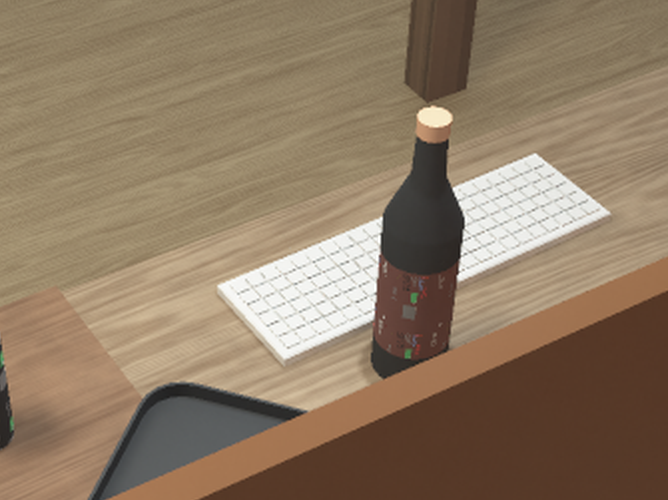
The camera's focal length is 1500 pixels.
- Which is closest to the camera between the surface at (x=232, y=220) and the surface at (x=288, y=307)?
- Pretty sure it's the surface at (x=288, y=307).
- how far away is the surface at (x=262, y=200) from the camera in this shot
Measure in m. No need to be exact.
- About 2.9 m.
- Tell me how far into the scene the surface at (x=377, y=359) sits, measured from the camera. Measure in m. No need to be exact.
- It's about 1.5 m away.
- Quick one: depth of the surface at (x=601, y=220)? Measure in m. No need to be exact.
- Depth: 1.7 m.
- Give the depth of the surface at (x=104, y=485) relative to the camera. Measure in m. No need to be exact.
- The surface at (x=104, y=485) sits about 1.4 m away.
- Length of the straight line joining the surface at (x=288, y=307) and the surface at (x=262, y=200)? Measure in m. No need to be exact.
- 1.4 m or so.
- Quick check: how far is the surface at (x=601, y=220) from the surface at (x=377, y=359)? Measure in m. No need to be exact.
- approx 0.3 m
